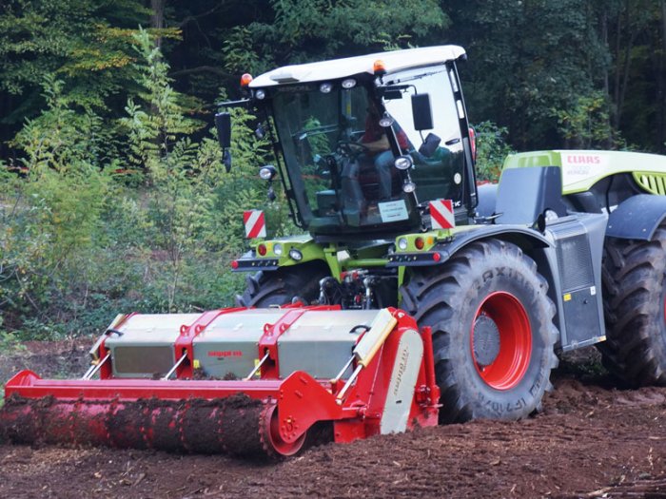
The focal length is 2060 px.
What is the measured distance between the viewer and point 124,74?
43.3m

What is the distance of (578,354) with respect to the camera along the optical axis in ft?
67.5

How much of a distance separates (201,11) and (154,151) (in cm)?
2991

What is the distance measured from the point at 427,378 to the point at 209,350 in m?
1.55

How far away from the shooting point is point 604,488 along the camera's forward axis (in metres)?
10.2

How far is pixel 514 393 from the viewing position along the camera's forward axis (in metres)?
14.7

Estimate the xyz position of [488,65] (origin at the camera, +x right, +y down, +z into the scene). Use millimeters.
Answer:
(3747, -4447, 49687)

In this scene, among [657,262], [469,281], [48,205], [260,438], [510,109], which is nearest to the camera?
[260,438]

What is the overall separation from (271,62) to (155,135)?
24.7 m

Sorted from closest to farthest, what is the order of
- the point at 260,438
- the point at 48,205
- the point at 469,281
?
the point at 260,438, the point at 469,281, the point at 48,205

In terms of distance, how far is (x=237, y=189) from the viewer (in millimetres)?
29391

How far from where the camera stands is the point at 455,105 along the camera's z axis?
50.9ft

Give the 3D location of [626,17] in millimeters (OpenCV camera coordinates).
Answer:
(8089, -6398, 56844)

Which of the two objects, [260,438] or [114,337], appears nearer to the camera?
[260,438]

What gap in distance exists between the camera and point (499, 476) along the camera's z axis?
34.8 ft

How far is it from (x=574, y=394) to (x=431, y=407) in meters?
3.78

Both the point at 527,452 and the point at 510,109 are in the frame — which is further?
the point at 510,109

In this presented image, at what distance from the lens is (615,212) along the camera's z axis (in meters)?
18.3

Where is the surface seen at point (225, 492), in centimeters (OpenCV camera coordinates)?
(-56, 128, 1083)

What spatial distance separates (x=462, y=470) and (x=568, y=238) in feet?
19.7

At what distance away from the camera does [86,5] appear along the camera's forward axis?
43344mm

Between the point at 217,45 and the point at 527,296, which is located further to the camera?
the point at 217,45

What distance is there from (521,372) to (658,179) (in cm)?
554
